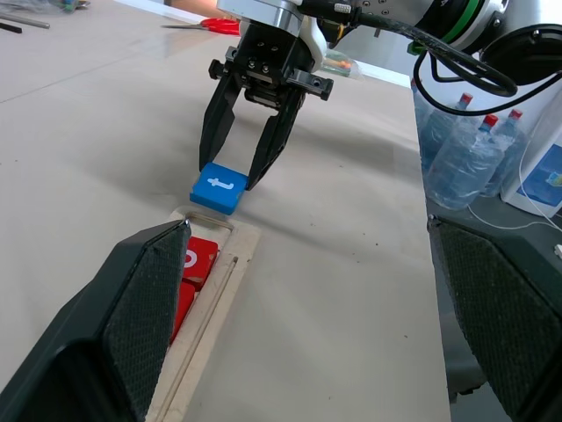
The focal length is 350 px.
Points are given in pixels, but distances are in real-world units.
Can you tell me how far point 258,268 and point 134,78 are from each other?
29.8 cm

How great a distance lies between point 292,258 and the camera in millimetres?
227

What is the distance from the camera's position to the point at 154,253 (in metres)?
0.077

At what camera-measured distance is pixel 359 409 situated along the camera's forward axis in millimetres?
160

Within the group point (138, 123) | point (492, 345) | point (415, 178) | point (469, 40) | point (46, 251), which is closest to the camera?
point (492, 345)

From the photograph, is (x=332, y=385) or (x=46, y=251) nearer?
(x=332, y=385)

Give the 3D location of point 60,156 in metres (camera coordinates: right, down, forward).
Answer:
(-0.166, -0.040, 0.255)

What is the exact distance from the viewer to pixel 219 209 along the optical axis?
22.1 centimetres

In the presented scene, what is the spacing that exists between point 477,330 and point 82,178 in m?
0.252

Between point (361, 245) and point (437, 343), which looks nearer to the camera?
point (437, 343)

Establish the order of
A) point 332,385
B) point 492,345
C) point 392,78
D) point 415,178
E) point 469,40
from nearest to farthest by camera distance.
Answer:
point 492,345, point 332,385, point 469,40, point 415,178, point 392,78

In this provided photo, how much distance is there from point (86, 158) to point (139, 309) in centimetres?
23.3

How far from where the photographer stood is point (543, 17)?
0.831 feet

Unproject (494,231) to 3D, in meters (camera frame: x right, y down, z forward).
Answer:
(0.049, 0.005, 0.079)

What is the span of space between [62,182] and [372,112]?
389 mm

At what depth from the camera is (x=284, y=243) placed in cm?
23.7

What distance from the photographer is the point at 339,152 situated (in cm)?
36.1

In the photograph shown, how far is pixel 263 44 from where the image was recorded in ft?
0.727

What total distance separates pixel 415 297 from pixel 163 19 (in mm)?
643

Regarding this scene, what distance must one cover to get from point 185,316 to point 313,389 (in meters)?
0.072

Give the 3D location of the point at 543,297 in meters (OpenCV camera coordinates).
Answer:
(0.047, 0.015, 0.061)

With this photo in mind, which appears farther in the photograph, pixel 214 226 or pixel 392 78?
pixel 392 78

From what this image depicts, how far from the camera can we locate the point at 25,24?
1.477 feet
